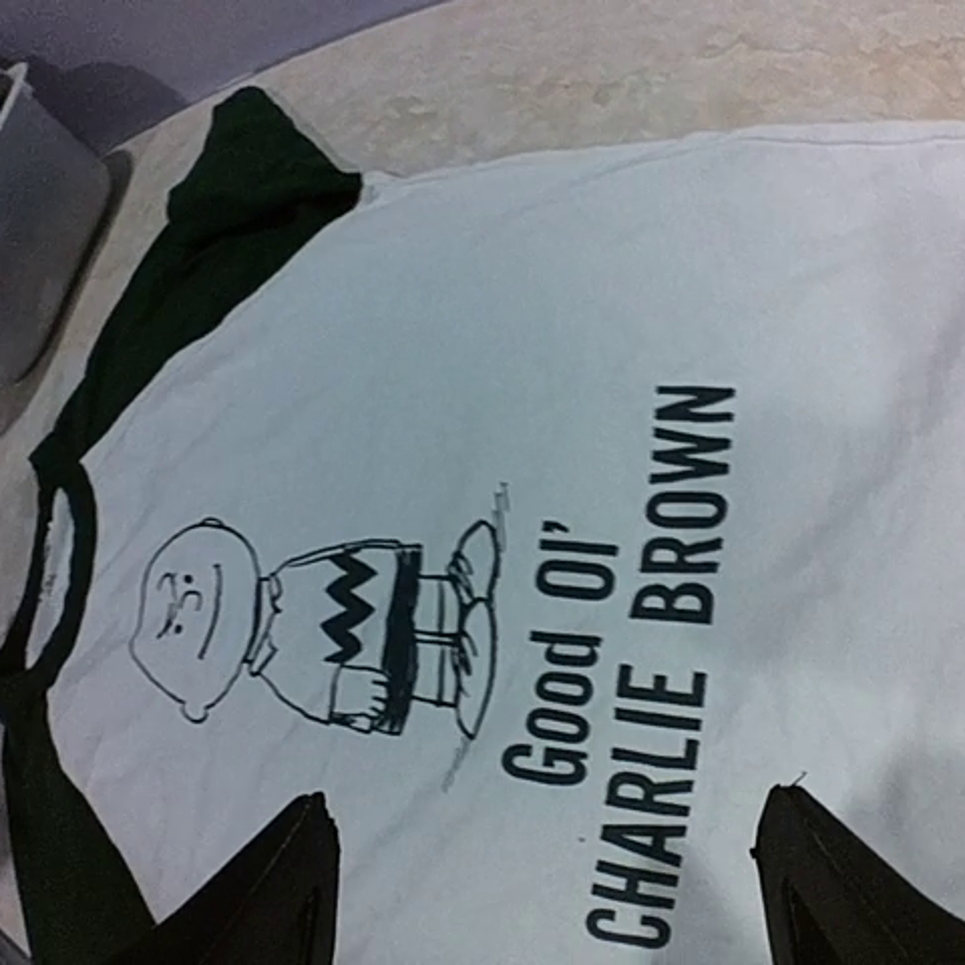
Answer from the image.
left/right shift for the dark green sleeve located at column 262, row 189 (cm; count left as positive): 17
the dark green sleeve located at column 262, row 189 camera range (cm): 38
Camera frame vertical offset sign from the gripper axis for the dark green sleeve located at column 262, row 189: up
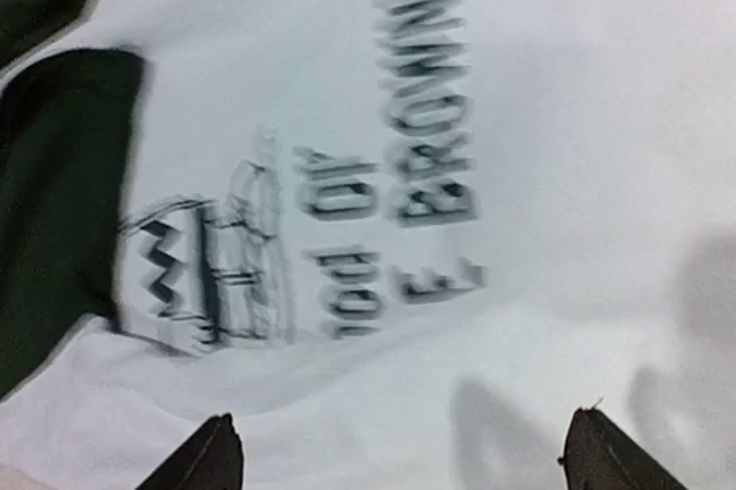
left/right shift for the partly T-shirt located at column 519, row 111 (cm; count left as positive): -4
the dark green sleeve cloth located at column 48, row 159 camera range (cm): 28
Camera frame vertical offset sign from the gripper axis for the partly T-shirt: up
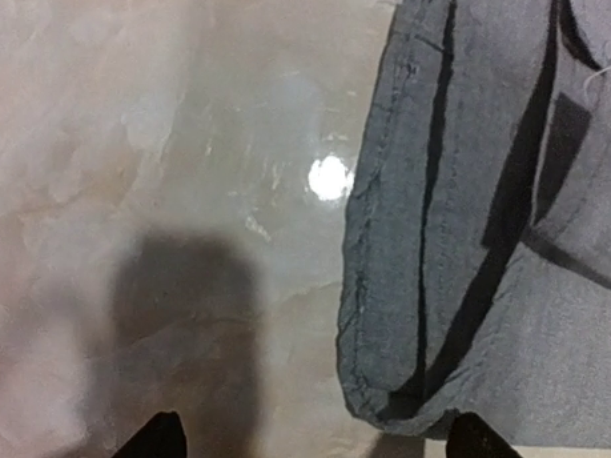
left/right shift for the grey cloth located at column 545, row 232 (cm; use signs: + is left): -6
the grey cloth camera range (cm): 10
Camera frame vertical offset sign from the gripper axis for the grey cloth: up
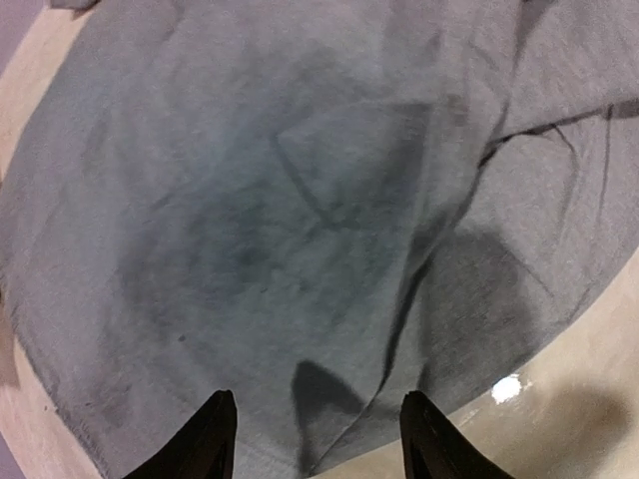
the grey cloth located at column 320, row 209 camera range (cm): 14
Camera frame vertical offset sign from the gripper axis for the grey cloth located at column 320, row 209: up
